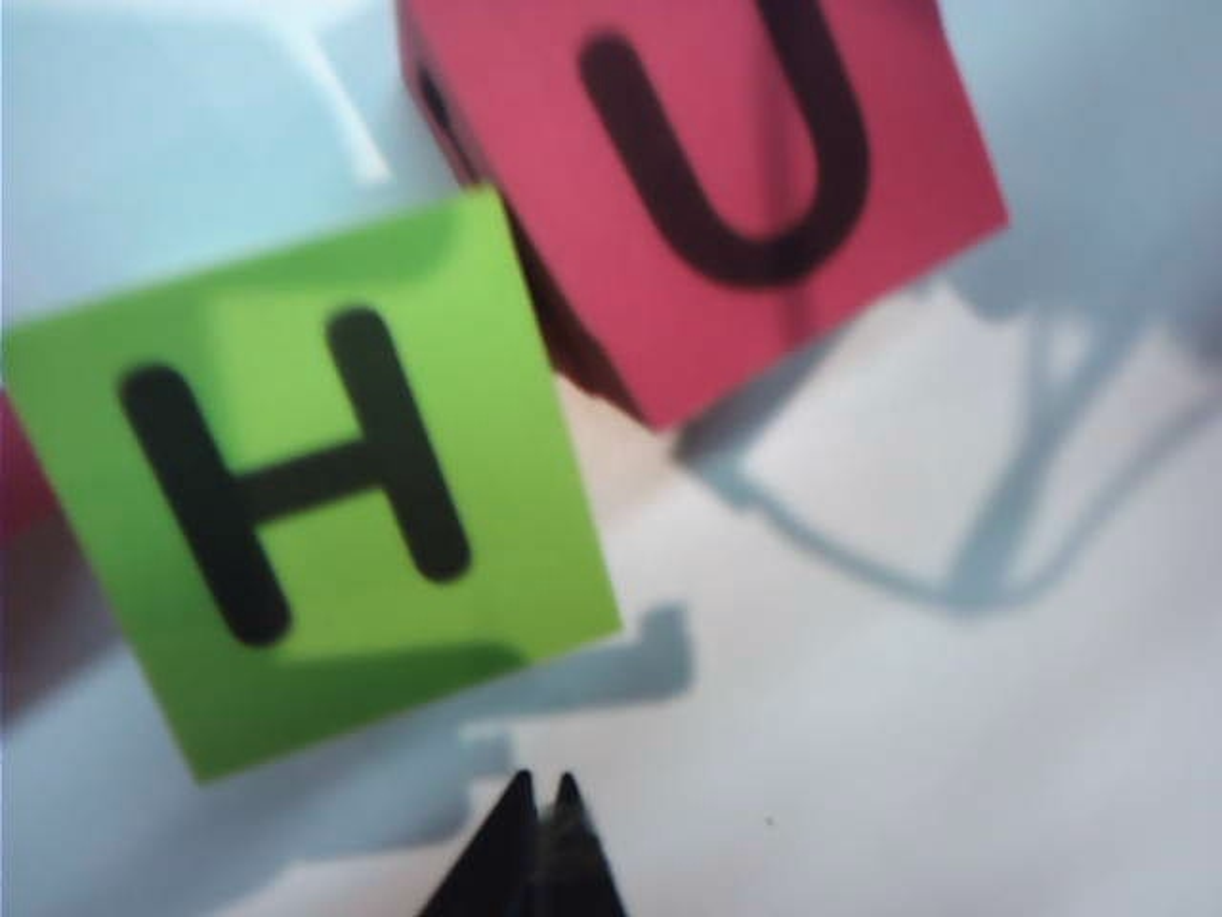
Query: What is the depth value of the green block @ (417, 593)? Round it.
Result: 10 cm.
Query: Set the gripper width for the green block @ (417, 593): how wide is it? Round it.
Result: 5 cm.
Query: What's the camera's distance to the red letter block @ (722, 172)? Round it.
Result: 9 cm.
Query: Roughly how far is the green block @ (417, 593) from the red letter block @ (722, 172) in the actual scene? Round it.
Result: 6 cm.
